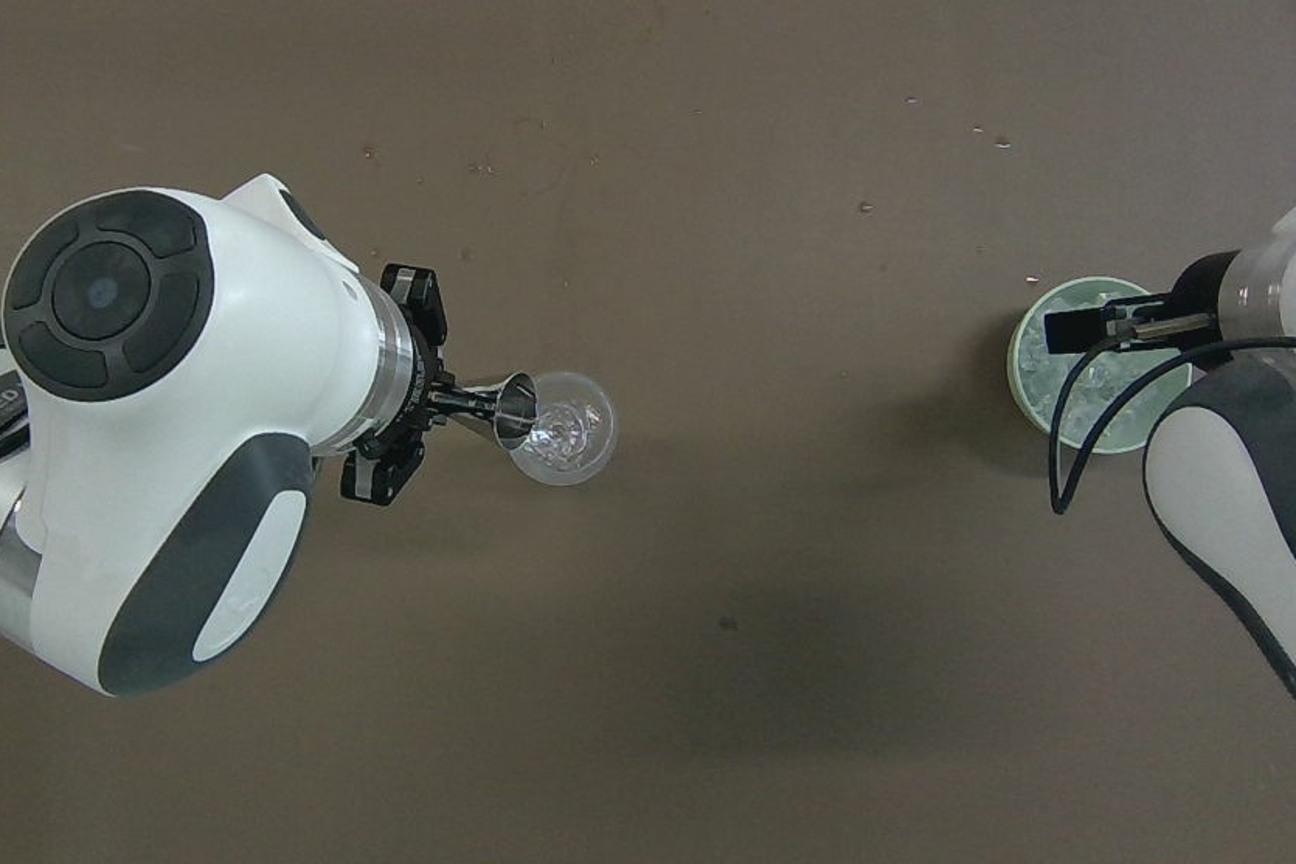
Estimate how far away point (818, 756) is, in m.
0.818
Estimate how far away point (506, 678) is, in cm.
83.1
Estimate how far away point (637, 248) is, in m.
0.869
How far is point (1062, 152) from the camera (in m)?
0.876
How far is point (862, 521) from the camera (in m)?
0.844
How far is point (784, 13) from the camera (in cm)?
88.8
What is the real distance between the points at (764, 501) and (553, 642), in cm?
20.1
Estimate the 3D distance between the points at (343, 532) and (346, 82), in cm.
36.9
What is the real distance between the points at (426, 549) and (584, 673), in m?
0.157
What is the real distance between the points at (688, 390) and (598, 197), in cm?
17.4
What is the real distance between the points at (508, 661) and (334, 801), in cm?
16.9
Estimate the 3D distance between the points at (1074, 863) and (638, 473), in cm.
44.4
